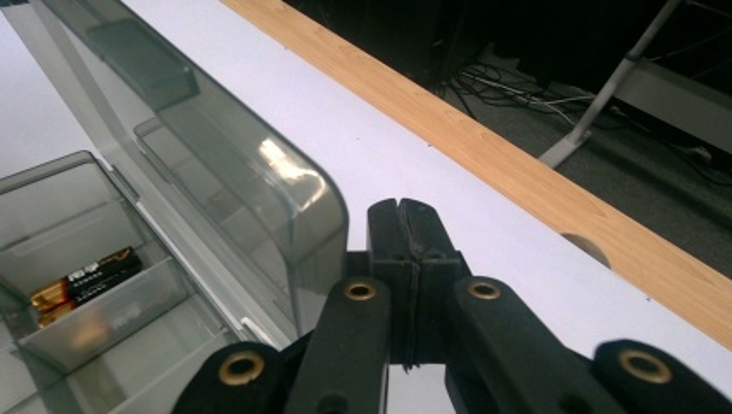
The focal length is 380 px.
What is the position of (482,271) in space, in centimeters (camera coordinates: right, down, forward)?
(8.0, 4.4, 25.5)

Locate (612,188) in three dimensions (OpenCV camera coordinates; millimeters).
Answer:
(912, -66, 1380)

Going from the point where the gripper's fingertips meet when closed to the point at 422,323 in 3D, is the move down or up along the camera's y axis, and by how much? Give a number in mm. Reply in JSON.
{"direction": "down", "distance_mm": 19}

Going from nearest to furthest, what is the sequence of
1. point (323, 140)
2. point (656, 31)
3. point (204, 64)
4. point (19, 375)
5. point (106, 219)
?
1. point (19, 375)
2. point (106, 219)
3. point (323, 140)
4. point (204, 64)
5. point (656, 31)

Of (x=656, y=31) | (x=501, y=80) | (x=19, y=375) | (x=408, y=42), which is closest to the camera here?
(x=19, y=375)

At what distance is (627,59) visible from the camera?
122.1 centimetres

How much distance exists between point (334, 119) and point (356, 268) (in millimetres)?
269

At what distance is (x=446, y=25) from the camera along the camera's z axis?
4.578 ft

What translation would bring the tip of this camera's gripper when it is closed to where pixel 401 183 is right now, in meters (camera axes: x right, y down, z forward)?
(0.020, -0.025, 0.186)

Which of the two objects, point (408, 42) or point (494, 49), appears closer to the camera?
point (408, 42)

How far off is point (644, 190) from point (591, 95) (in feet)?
1.732

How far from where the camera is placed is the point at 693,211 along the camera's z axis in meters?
1.368

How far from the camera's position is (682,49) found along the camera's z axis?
1.294 meters

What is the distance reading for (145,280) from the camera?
177 millimetres

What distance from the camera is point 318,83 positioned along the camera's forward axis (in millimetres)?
372

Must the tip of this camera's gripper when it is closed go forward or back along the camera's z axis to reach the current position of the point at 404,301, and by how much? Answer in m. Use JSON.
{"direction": "back", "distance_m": 0.032}

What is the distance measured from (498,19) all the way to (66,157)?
191.1 centimetres

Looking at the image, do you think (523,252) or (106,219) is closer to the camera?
(106,219)

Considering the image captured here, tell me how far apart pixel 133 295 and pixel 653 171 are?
183.3 cm

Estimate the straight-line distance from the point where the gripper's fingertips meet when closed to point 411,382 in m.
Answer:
0.128

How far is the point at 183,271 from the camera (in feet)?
0.594

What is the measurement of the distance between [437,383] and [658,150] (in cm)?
187.0

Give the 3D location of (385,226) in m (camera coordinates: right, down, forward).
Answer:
(0.005, 0.005, 0.093)

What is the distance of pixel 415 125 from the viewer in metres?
0.385

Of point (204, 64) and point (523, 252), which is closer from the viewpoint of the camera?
point (523, 252)

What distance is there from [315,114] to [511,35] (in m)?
1.801

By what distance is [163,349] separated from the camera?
0.632ft
